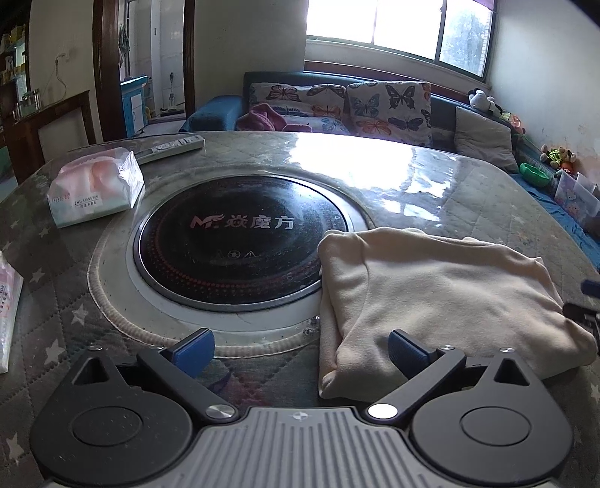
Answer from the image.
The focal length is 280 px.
<question>I want to know how far the spot at <438, 239> is from the camera. No need to be exact.</question>
<answer>About 0.24 meters.</answer>
<question>Guess how far the folded cream garment at <443, 297> is from the lens. No need to be exact.</question>
<answer>About 0.19 meters.</answer>
<question>Given 0.21 meters, is the table at <431, 176> nearer the camera than that?</question>
<answer>Nope.</answer>
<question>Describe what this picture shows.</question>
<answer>A gripper with dark jaws and blue tips faces a covered table holding a folded cream cloth, a round black cooktop, a pack of tissues and a remote control, with a blue sofa and a window behind.</answer>
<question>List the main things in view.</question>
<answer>Cloth, cooktop, tissue pack, remote, table, sofa, cushions, window, doorway, gripper</answer>
<question>If I drew a straight line from the spot at <361, 223> to the folded cream garment at <443, 297>, how long would it be? No need to be exact.</question>
<answer>About 0.14 meters.</answer>
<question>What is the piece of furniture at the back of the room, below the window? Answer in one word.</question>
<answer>Sofa</answer>
